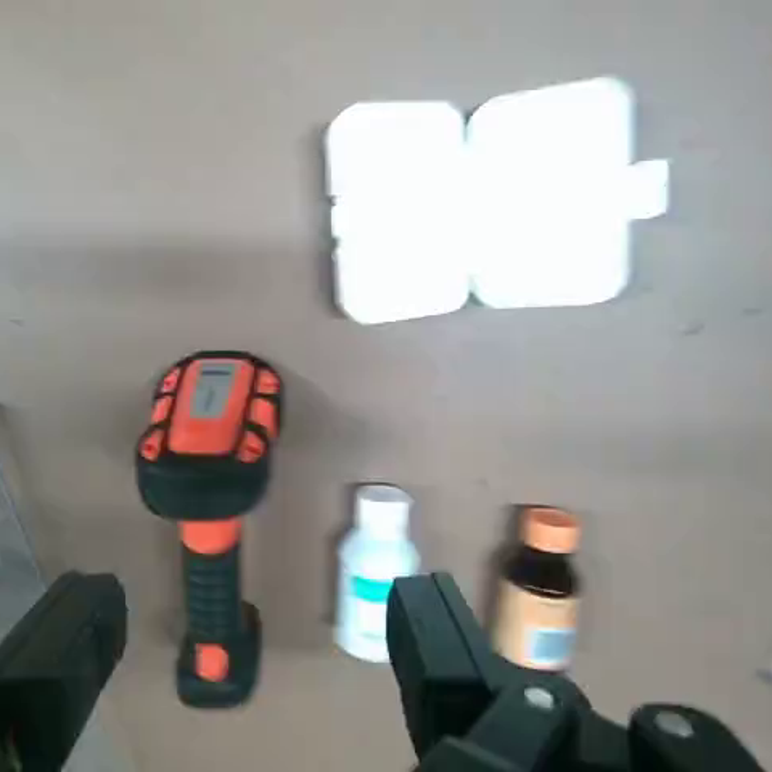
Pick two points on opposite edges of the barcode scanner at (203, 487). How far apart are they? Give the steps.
True span: about 19.8 cm
Edge pixels: (185, 704), (216, 351)
Apparent span = sqrt((216 - 185)^2 + (704 - 351)^2) = 354 px
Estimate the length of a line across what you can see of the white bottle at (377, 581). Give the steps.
True span: about 10.4 cm
Edge pixels: (372, 662), (383, 485)
Apparent span = sqrt((383 - 372)^2 + (662 - 485)^2) = 177 px
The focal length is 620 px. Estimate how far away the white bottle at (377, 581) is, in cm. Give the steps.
Depth = focal length * true span / apparent span = 620 * 10.4 / 177 = 36.4 cm
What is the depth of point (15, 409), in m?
0.384
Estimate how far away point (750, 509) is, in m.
0.374
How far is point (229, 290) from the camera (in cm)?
35.8
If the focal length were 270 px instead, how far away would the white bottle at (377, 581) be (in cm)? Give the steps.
Depth = focal length * true span / apparent span = 270 * 10.4 / 177 = 15.9 cm
